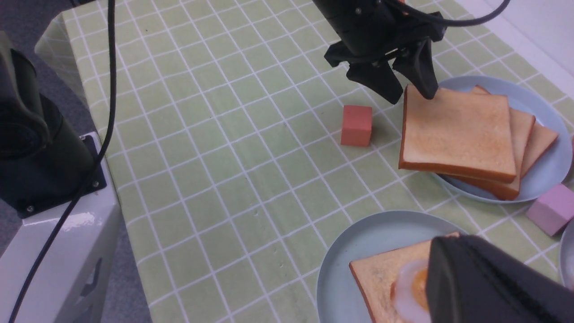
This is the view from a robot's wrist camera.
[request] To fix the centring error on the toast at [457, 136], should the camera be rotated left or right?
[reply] right
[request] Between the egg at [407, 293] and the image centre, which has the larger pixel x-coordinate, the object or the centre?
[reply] the object
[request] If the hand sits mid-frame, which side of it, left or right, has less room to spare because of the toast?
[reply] right
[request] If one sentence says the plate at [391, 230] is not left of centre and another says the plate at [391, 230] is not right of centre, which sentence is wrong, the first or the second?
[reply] the second
